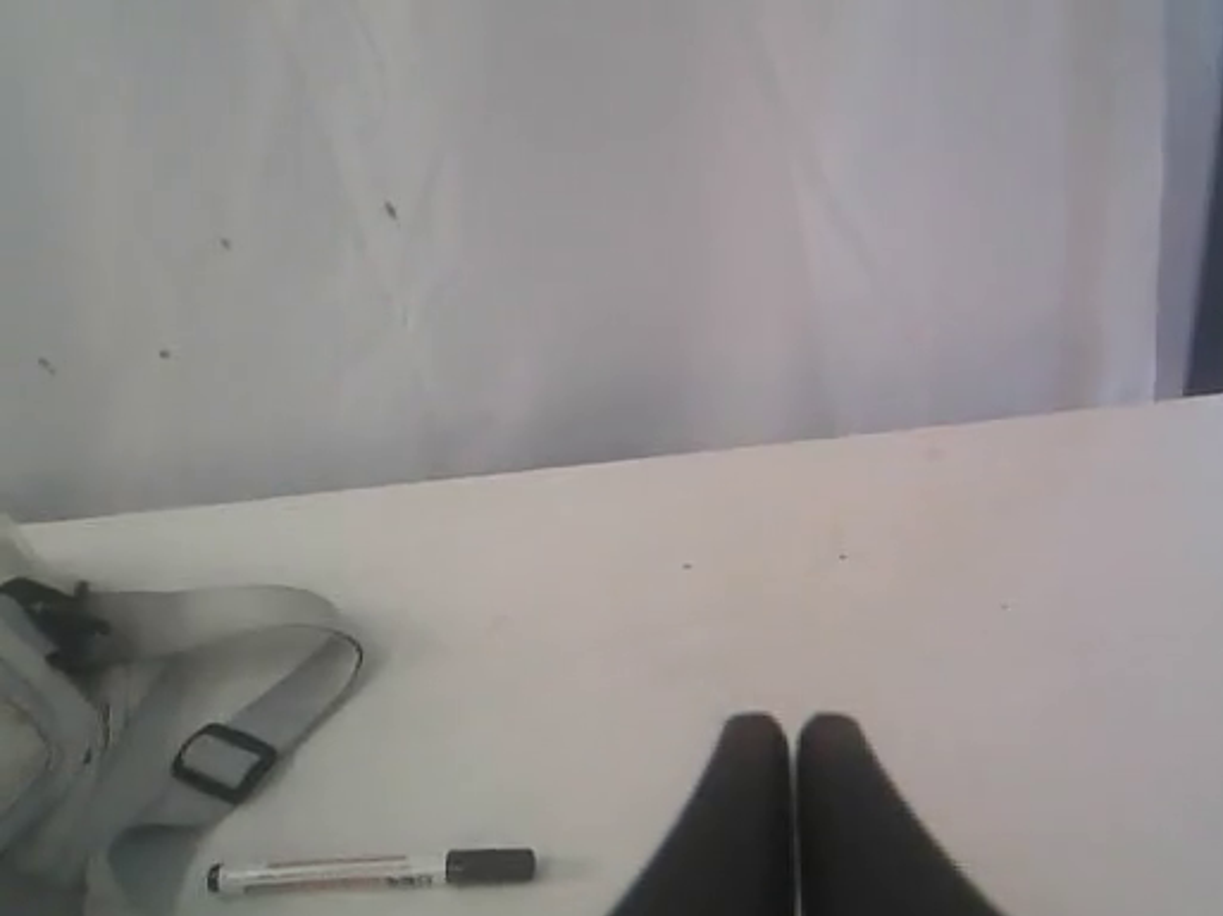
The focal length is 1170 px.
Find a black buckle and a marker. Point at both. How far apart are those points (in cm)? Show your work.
Black buckle: at (199, 781), depth ≈ 55.9 cm
Marker: at (501, 864), depth ≈ 50.0 cm
Offset across the image ≈ 15.7 cm
Depth offset = 55.9 - 50.0 = 5.9 cm
Total distance = √(offset across the image² + depth offset²) = √(15.7² + 5.9²) = 16.8 cm
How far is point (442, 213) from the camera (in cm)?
68.0
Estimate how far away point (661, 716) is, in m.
0.568
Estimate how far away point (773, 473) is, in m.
0.725
